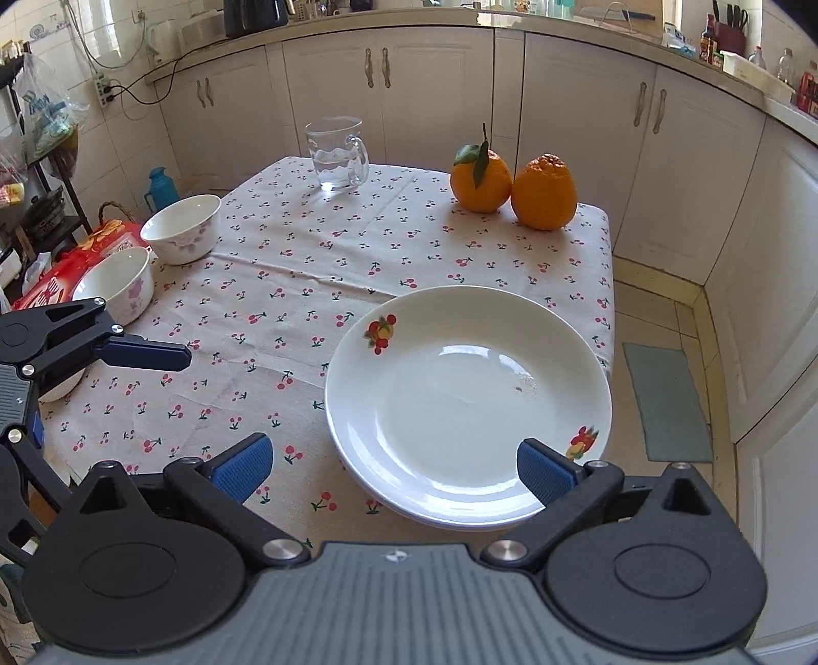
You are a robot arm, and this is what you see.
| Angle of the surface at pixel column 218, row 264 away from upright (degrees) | 90° |
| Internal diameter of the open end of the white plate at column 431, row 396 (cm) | 17.2 cm |
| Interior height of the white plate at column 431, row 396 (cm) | 4.2 cm |
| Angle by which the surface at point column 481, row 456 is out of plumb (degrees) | 89° |
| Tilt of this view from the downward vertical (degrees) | 43° |
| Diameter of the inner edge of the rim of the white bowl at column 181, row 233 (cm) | 10.2 cm |
